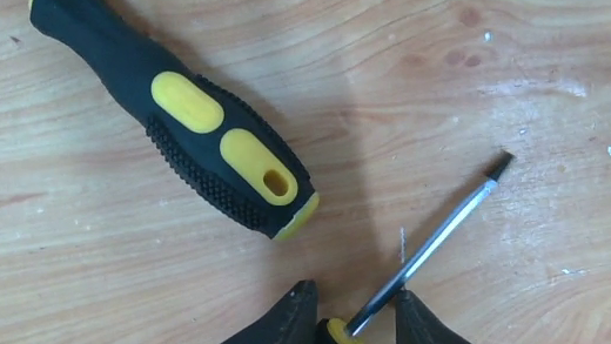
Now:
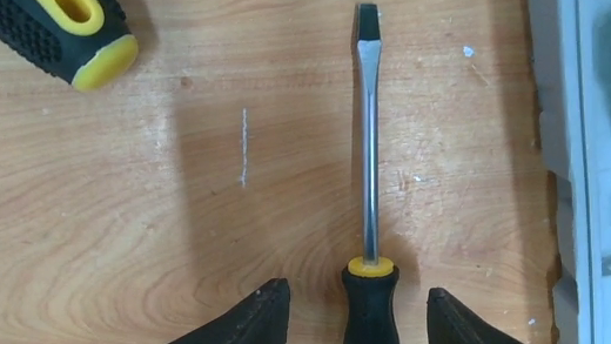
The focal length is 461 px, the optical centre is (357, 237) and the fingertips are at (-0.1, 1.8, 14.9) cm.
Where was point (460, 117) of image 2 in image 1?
[607, 212]
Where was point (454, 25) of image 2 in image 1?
[597, 129]
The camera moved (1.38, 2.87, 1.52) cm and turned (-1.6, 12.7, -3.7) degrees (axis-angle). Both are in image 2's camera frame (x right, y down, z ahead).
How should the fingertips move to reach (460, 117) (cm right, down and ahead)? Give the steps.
Same point in image 1: (607, 212)
Lens distortion: small
Without the rotation = (607, 212) rotated by (1.6, -12.7, 3.7) degrees = (489, 213)
Parallax in y = 213 - 117 = 96 px
Pixels from centre = 213 - 237 = -24 px
Depth = (focal length * move down - pixels from centre * move ahead) / parallax = (461 * 2.87 - (-24) * 1.52) / 96 = (1323.07 - (-36.48)) / 96 = 1359.55 / 96 = 14.2 cm
Right of the camera = (x - centre x) * depth / focal length = (460 - 357) * 14.2 / 461 = 3.2 cm
Down from the camera = (y - centre y) * depth / focal length = (117 - 237) * 14.2 / 461 = -3.7 cm
Offset = (right, down, depth) - fingertips = (3.2, -3.7, 14.2) - (-0.1, 1.8, 14.9) = (3.3, -5.5, -0.7) cm
Would the fingertips close on that exact spot? no
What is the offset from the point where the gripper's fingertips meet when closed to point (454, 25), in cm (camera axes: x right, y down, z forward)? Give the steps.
Same point in image 1: (597, 129)
Lens distortion: small
Without the rotation = (597, 129) rotated by (1.6, -12.7, 3.7) degrees = (486, 136)
Parallax in y = 136 - 25 = 111 px
Pixels from centre = 136 - 237 = -101 px
Depth = (focal length * move down - pixels from centre * move ahead) / parallax = (461 * 2.87 - (-101) * 1.52) / 111 = (1323.07 - (-153.52)) / 111 = 1476.59 / 111 = 13.3 cm
Right of the camera = (x - centre x) * depth / focal length = (454 - 357) * 13.3 / 461 = 2.8 cm
Down from the camera = (y - centre y) * depth / focal length = (25 - 237) * 13.3 / 461 = -6.1 cm
Offset = (right, down, depth) - fingertips = (2.8, -6.1, 13.3) - (-0.1, 1.8, 14.9) = (2.9, -7.9, -1.6) cm
Would the fingertips close on that exact spot? no
